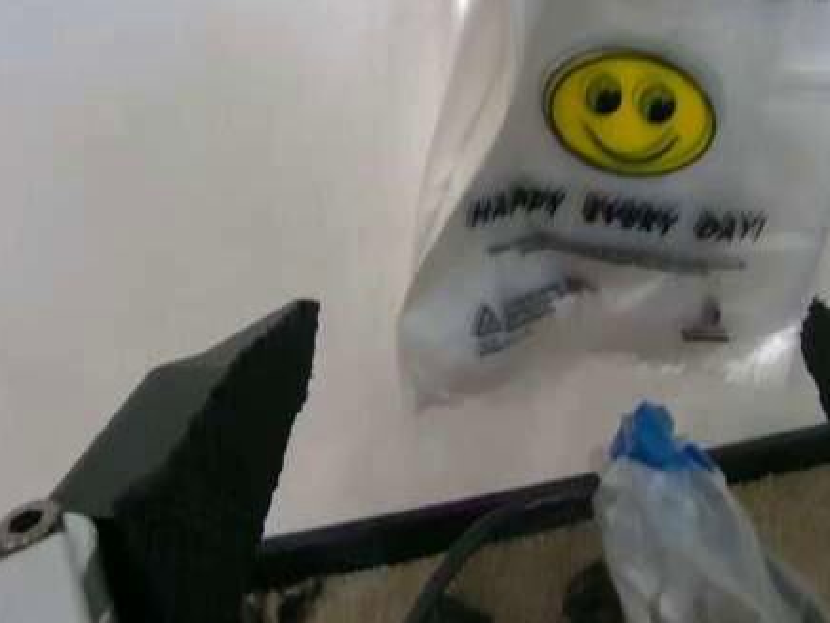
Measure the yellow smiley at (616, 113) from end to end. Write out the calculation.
Physical size ≈ 11.1 cm
Endpoints: (545, 113), (714, 113)
Size in the image = 714 - 545 = 169 px
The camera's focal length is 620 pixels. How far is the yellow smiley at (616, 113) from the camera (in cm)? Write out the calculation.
Depth = focal length × physical size / size in the image = 620 × 11.1 / 169 = 40.7 cm
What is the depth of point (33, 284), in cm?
37.9
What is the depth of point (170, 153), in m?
0.364
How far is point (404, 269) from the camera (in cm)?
44.6
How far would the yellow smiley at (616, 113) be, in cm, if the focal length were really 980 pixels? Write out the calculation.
Depth = focal length × physical size / size in the image = 980 × 11.1 / 169 = 64.4 cm
